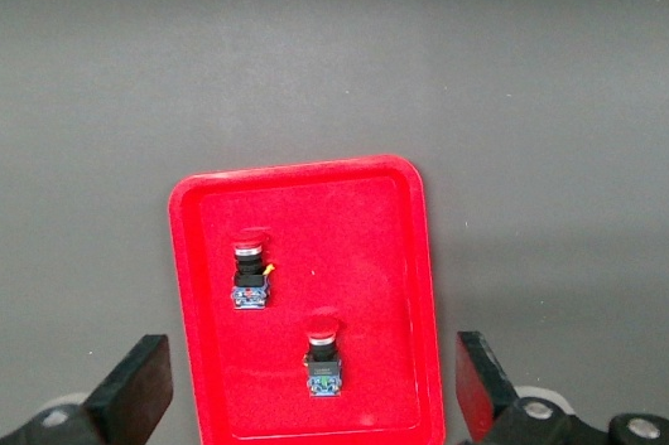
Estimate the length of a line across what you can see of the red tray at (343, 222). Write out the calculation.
True size ≈ 26.6 cm
Edge pixels: (185, 331), (431, 305)
Apparent size = sqrt((431 - 185)^2 + (331 - 305)^2) = 247 px
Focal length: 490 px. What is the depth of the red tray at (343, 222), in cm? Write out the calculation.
Distance from the camera = focal length * true size / apparent size = 490 * 26.6 / 247 = 52.8 cm
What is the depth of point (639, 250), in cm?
51.3
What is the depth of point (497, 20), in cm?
49.9
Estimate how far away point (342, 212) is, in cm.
52.5
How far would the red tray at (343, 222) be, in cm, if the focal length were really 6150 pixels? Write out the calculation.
Distance from the camera = focal length * true size / apparent size = 6150 * 26.6 / 247 = 662.3 cm
